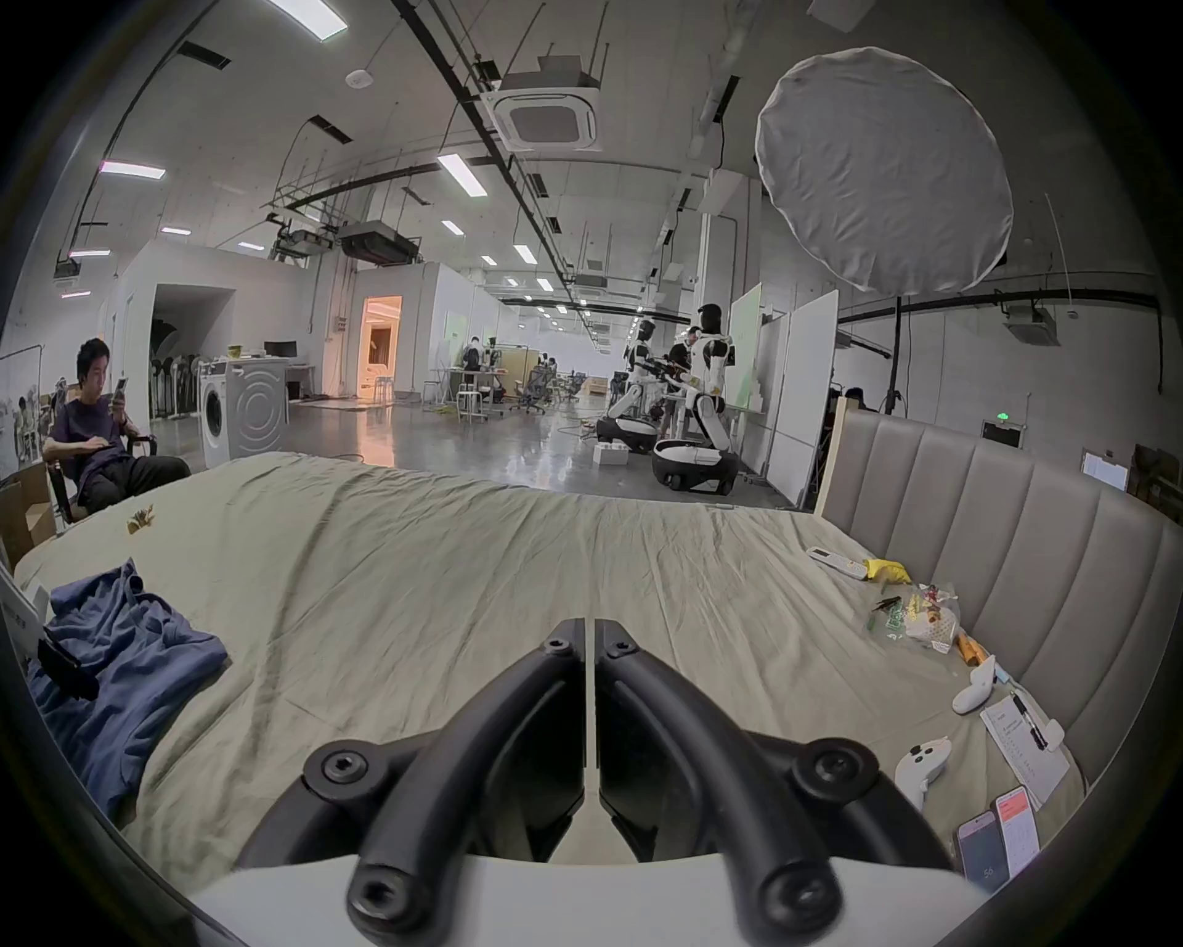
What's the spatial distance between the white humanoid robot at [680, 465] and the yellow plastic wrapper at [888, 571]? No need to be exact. 2238 millimeters
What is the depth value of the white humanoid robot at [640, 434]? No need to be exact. 3962 millimeters
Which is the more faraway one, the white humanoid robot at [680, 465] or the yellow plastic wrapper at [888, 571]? The white humanoid robot
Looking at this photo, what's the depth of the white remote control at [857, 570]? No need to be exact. 598 millimeters
